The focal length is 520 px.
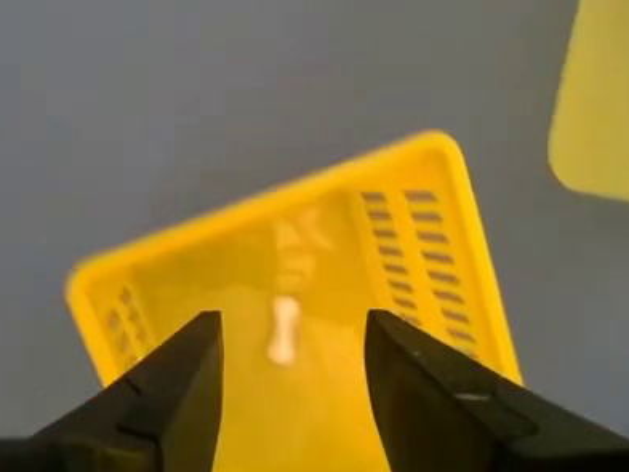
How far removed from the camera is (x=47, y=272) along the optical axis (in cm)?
16.9

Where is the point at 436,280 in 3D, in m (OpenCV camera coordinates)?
(0.039, 0.015, 0.178)

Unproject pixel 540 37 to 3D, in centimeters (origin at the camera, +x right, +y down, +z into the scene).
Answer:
(8.9, -7.9, 22.3)

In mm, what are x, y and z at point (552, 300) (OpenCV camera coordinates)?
(103, 28, 241)

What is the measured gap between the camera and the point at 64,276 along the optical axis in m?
0.171

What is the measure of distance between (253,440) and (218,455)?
0.015 m

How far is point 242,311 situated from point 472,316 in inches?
3.13

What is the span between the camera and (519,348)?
239 millimetres

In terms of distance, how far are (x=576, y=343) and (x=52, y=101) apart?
0.784 ft

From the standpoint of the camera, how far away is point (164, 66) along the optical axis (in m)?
0.174

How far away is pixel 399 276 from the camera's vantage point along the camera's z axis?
7.68 inches

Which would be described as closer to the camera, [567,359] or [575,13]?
[575,13]

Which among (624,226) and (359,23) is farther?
(624,226)

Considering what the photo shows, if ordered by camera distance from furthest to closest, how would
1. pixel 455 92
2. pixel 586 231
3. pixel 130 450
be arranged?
pixel 586 231
pixel 455 92
pixel 130 450

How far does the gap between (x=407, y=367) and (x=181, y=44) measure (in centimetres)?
13.8

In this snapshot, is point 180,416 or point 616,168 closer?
point 180,416

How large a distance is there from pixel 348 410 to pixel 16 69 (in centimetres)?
17.4

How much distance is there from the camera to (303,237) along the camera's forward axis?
0.197 meters

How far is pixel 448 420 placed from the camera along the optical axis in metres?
0.074

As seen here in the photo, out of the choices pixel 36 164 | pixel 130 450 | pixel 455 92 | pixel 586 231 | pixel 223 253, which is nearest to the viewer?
pixel 130 450

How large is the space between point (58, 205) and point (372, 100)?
0.393 ft

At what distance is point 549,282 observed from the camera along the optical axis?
240 mm

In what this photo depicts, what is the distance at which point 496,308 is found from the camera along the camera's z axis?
16.3 cm
